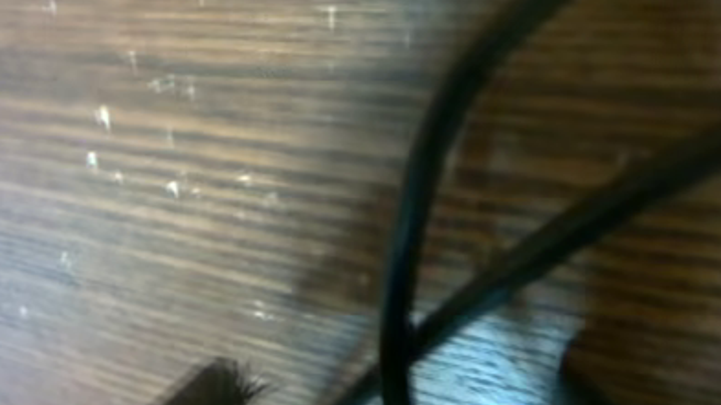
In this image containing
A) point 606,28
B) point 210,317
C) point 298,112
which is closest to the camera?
point 606,28

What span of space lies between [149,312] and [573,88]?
9.9 cm

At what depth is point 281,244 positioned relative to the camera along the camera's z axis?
11.2 cm

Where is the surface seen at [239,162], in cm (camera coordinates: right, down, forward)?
(-2.2, -0.7, 10.9)

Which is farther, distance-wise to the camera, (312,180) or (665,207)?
(312,180)

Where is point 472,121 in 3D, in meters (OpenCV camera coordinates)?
(0.017, -0.012, 0.089)

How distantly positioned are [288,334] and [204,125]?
4.3cm

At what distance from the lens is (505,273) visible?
9.5 cm

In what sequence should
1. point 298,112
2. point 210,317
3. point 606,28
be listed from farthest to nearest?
point 210,317, point 298,112, point 606,28

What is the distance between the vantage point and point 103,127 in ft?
0.395

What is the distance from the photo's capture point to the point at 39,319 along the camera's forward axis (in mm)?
149

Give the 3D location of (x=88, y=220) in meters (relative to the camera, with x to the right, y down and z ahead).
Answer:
(-0.057, 0.004, 0.130)

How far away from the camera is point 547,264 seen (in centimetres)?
9.1

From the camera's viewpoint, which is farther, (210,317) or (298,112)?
(210,317)

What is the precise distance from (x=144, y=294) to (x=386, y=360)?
2.20 inches

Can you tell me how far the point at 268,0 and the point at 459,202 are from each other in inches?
1.77

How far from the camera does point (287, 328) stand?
11.8cm

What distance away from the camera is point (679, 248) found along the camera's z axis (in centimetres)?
8.2

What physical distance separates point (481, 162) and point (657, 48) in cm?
2.9

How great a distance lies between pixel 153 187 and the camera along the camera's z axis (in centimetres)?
12.0

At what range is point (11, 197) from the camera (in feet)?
0.453

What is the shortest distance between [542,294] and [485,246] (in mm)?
12

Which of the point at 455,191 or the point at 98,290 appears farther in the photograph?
the point at 98,290
